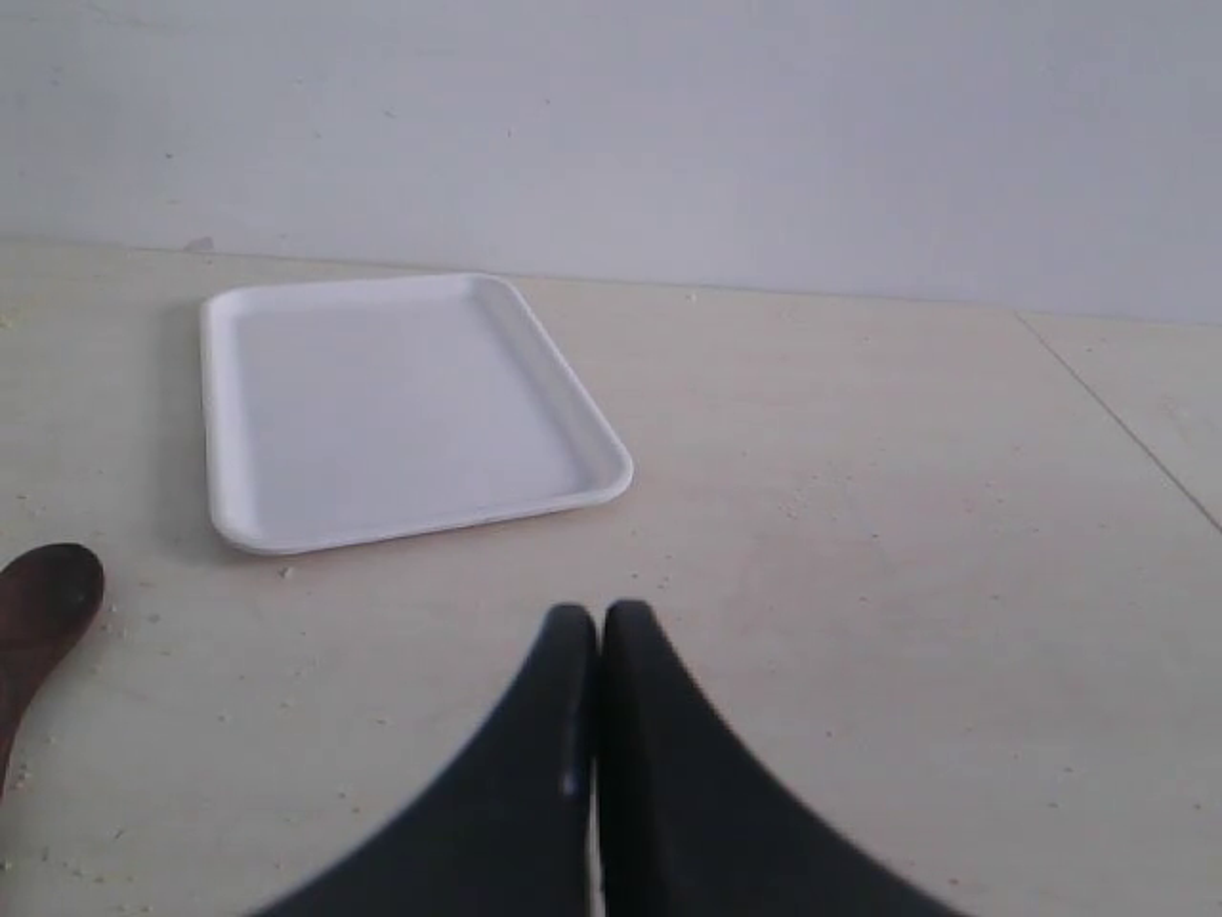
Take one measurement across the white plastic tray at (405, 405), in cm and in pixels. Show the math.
Actual size ~ 19.7 cm
Edge pixels: (207, 424), (590, 399)
Size in the image = sqrt((590 - 207)**2 + (424 - 399)**2) = 384 px
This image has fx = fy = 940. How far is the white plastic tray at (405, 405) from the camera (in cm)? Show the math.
Distance from the camera = focal length * actual size / size in the image = 940 * 19.7 / 384 = 48.2 cm
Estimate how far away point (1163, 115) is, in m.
0.63
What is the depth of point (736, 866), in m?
0.07
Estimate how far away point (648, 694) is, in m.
0.09
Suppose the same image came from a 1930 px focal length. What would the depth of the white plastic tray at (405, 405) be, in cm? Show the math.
Distance from the camera = focal length * actual size / size in the image = 1930 * 19.7 / 384 = 99.0 cm
